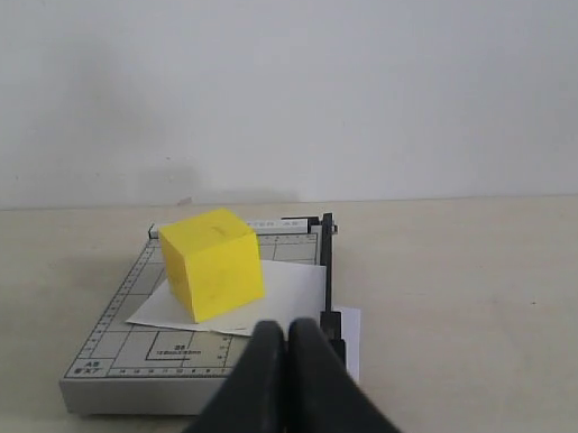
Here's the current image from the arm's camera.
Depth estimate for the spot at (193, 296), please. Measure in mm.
425
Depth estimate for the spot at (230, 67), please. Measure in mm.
652
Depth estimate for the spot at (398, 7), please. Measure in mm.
601
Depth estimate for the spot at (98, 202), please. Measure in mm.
760
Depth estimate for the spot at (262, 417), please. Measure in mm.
79
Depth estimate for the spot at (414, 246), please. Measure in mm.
595
